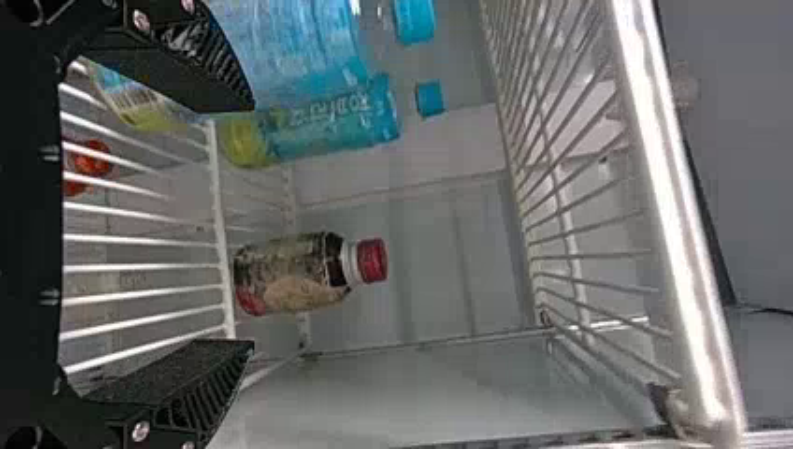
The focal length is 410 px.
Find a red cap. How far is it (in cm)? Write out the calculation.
Pixel: (373, 257)
Edge pixels: (372, 240), (372, 281)
Span in the image = 281 - 240 = 41 px
Physical span: about 3.5 cm
Depth = focal length * physical span / span in the image = 410 * 3.5 / 41 = 35.0 cm
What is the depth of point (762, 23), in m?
0.33
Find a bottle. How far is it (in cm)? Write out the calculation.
Pixel: (298, 272)
Edge pixels: (234, 281), (386, 262)
Span in the image = sqrt((386 - 234)^2 + (281 - 262)^2) = 153 px
Physical span: about 13.0 cm
Depth = focal length * physical span / span in the image = 410 * 13.0 / 153 = 34.8 cm
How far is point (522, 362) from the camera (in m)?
0.33
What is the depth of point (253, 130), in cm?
36.0
